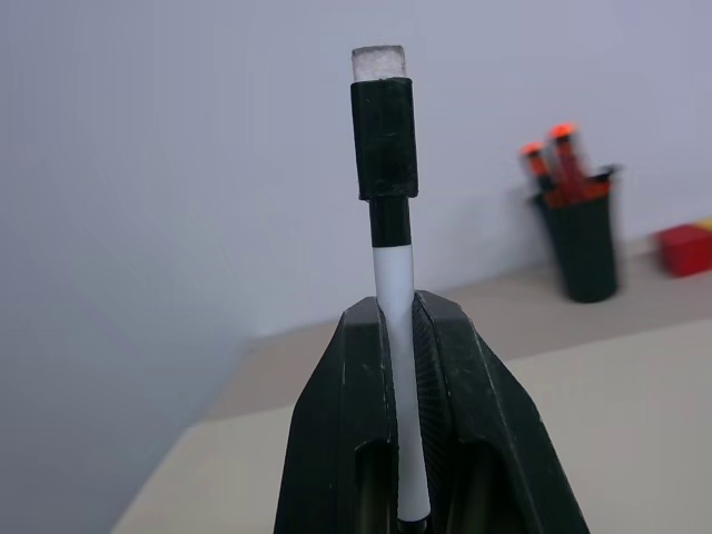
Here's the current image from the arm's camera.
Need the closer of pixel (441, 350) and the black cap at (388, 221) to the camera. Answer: Going with pixel (441, 350).
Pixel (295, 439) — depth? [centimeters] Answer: That's 6.2 cm.
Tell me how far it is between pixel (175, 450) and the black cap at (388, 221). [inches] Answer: 20.7 in or so.
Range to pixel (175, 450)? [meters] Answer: Around 0.515 m.
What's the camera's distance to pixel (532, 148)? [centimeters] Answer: About 47.0 cm from the camera.
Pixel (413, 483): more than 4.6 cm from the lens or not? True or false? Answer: True
